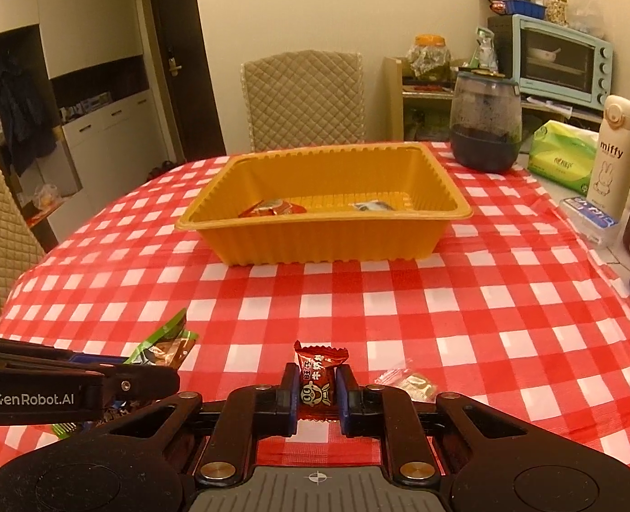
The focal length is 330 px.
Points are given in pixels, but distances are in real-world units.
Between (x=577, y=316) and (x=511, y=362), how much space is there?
0.325 feet

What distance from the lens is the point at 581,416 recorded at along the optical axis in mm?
167

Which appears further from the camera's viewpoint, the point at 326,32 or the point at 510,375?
the point at 326,32

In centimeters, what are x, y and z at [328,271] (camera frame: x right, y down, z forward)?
(1.3, 1.5, 33.2)

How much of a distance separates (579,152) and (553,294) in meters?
0.347

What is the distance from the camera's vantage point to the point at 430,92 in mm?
962

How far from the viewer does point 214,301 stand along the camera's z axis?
1.037ft

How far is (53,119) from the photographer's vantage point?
1.647m

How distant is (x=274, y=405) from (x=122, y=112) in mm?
3016

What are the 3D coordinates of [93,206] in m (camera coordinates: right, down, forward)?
(-1.612, -0.399, 2.086)

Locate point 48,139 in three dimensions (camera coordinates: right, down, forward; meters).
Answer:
(-1.777, -0.845, 1.670)

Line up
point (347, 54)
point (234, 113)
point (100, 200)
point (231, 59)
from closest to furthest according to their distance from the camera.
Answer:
1. point (347, 54)
2. point (231, 59)
3. point (234, 113)
4. point (100, 200)

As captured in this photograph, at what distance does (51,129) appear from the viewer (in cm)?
165.9

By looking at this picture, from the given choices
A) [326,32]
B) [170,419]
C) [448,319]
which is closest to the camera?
[170,419]

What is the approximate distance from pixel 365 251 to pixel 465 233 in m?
0.127

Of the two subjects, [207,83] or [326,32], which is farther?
[207,83]

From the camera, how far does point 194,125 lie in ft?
9.967

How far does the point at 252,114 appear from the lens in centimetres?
116.3

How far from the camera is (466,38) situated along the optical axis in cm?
109.7

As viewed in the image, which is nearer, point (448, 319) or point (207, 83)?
point (448, 319)

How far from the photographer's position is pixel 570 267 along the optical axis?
29.3 cm

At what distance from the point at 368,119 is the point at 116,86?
2361mm

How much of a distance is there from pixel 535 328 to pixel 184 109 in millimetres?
3427
